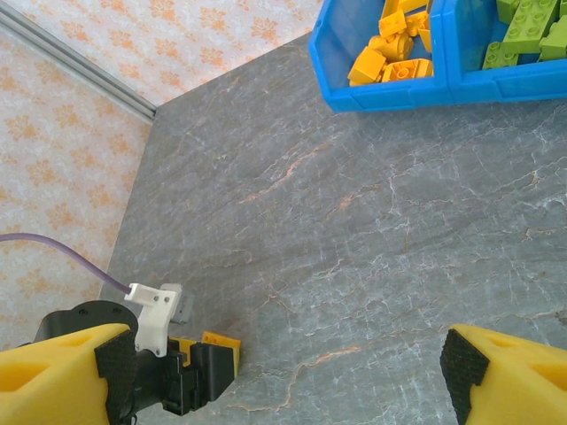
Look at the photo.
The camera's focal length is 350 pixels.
Find the real distance, not the image one, between the surface at <376, 266> and the surface at <175, 111>. [cm] Just the number.
Answer:
62.3
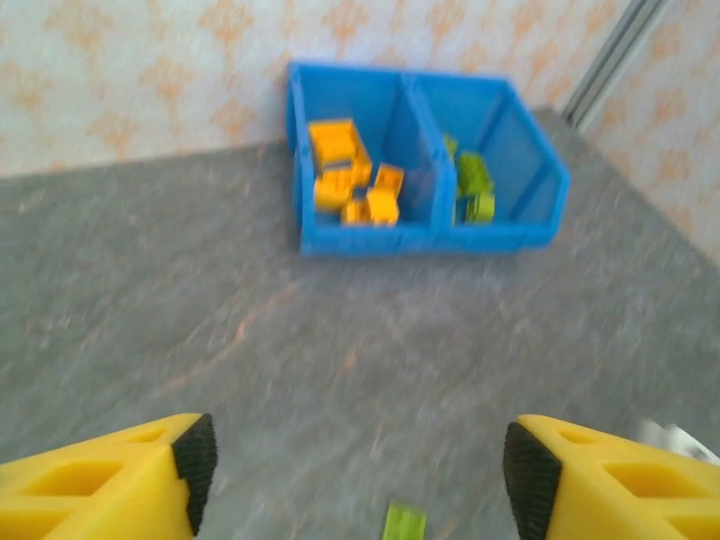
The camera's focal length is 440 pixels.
Find the real distance, not the image one, between the surface at <548, 36> and the surface at <512, 62>. [cm] Just the number.
Answer:
6.3
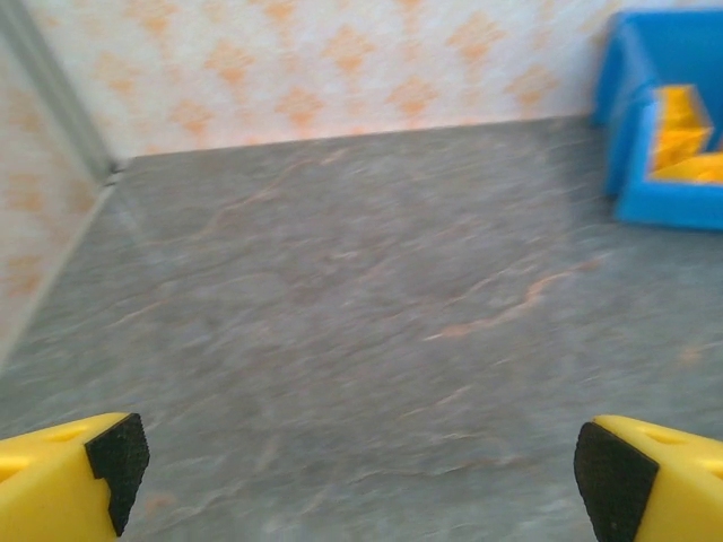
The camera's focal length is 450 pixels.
Find the real distance, not the image one, between the surface at <529, 474> and the surface at <45, 208>. [cm] Just the number.
Answer:
58.2
